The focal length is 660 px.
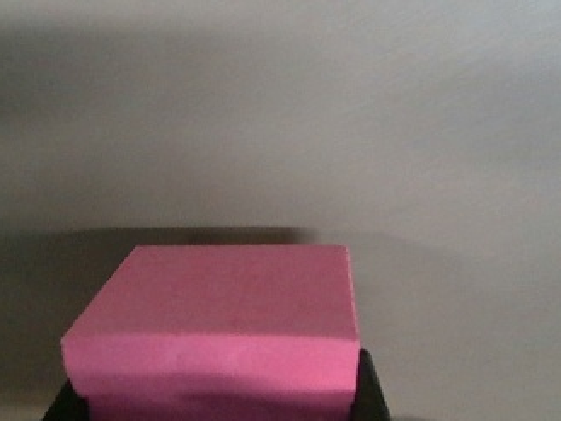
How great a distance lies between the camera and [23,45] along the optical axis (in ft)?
0.640

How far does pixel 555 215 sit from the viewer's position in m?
0.205

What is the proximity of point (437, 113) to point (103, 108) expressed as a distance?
10.2 centimetres

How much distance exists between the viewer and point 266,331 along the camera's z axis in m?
0.132

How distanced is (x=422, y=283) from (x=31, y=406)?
0.452ft

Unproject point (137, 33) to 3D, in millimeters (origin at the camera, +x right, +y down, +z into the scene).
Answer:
(-43, -53, 193)

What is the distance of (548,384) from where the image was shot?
22.1cm

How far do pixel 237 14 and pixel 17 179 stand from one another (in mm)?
87

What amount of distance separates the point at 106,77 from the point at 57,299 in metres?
0.075

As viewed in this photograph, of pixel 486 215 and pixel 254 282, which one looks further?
pixel 486 215

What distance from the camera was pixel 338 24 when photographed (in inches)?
7.49

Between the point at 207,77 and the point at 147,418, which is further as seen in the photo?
the point at 207,77

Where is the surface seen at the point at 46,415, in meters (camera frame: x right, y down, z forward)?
(-0.045, 0.039, 0.130)

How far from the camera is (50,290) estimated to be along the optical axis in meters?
0.218

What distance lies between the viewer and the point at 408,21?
0.189 meters

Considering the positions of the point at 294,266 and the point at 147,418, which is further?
the point at 294,266

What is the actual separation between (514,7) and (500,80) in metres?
0.022

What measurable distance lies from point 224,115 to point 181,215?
3.5 centimetres

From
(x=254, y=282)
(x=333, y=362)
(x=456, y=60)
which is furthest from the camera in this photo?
(x=456, y=60)

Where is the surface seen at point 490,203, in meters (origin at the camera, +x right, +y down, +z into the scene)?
(0.064, -0.002, 0.205)

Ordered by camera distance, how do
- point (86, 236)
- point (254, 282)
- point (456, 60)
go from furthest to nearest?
point (86, 236) → point (456, 60) → point (254, 282)

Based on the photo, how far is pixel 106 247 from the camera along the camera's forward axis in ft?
0.699

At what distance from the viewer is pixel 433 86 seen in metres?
0.195
